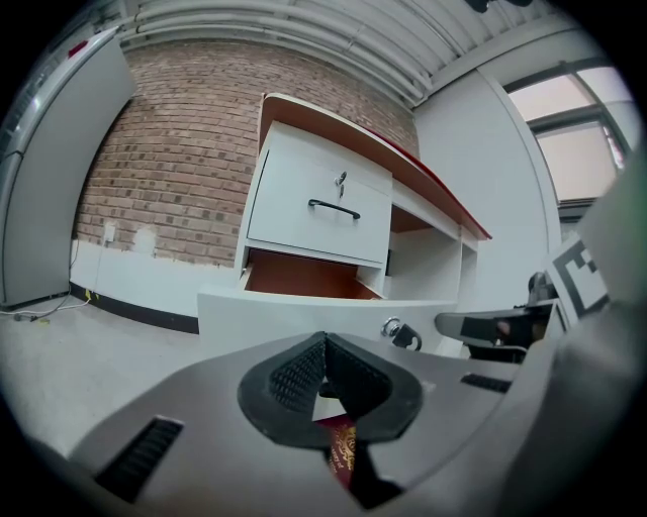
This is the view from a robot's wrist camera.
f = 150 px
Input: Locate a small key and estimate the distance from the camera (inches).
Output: 399,332, 5.1 inches
